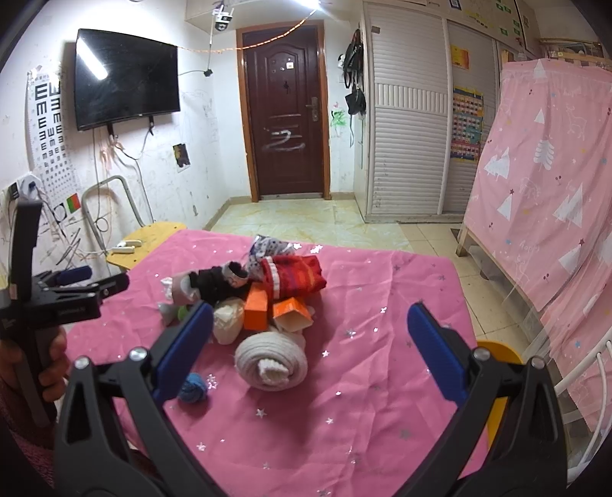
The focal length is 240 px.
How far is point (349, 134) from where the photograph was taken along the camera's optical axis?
7.368ft

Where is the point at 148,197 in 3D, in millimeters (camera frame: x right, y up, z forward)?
(-1021, 279, 1215)

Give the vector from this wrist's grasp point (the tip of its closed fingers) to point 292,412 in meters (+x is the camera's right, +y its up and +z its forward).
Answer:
(-0.018, -0.122, 0.046)

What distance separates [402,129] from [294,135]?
45.72 inches

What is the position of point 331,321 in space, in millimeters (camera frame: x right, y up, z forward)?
(26, -98, 275)

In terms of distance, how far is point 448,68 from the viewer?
130.6cm

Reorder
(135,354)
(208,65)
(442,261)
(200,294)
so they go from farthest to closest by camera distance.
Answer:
1. (208,65)
2. (442,261)
3. (200,294)
4. (135,354)

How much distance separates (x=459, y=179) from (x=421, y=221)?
576 mm

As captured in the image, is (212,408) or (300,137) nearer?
(212,408)

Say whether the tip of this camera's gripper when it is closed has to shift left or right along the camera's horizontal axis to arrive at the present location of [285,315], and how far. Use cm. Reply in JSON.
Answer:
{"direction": "left", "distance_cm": 2.5}

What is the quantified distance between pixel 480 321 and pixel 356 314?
1.242 meters

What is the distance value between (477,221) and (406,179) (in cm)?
76.0

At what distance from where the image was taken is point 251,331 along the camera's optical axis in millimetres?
256

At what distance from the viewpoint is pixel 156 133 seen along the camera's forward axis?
1219 mm

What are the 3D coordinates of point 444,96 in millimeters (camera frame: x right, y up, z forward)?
(1116, 1206, 1452)

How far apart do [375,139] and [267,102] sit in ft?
4.064

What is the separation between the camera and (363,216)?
217.8cm

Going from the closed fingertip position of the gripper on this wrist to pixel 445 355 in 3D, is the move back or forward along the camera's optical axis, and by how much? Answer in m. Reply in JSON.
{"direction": "back", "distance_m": 0.059}

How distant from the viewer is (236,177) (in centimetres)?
253.5

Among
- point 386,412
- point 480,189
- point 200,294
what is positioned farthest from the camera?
point 480,189

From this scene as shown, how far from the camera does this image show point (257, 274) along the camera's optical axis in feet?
0.929

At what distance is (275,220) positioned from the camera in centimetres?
222.4

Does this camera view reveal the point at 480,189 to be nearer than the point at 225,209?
Yes

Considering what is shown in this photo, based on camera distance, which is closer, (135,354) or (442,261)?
(135,354)

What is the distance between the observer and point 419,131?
1640 millimetres

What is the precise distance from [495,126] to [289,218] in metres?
1.934

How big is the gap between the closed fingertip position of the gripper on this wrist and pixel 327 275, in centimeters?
22.4
